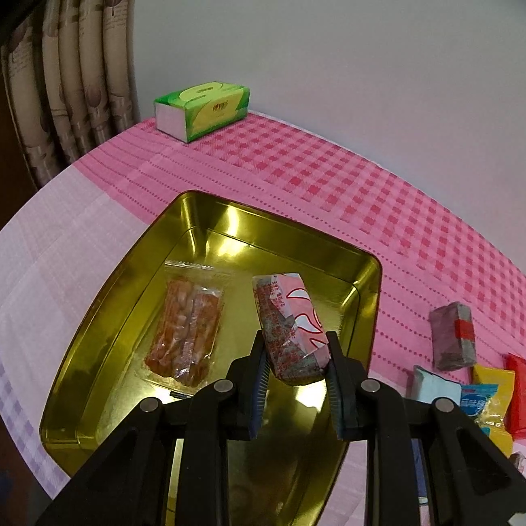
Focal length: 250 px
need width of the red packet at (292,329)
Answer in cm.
2.6 cm or so.
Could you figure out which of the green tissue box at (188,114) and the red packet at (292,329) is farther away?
It's the green tissue box.
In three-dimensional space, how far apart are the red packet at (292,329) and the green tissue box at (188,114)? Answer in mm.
334 mm
